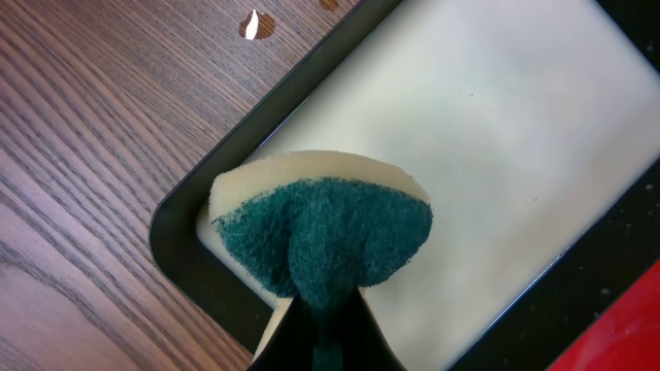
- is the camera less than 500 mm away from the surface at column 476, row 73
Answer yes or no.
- Yes
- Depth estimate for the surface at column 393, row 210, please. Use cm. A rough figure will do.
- 9 cm.
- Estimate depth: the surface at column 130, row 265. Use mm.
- Roughly 188 mm from the viewpoint.
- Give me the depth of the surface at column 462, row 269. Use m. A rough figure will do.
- It's roughly 0.20 m from the lens.
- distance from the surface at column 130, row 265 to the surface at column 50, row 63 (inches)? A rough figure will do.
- ~5 in
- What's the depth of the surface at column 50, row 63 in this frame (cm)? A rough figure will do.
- Roughly 18 cm from the viewpoint.
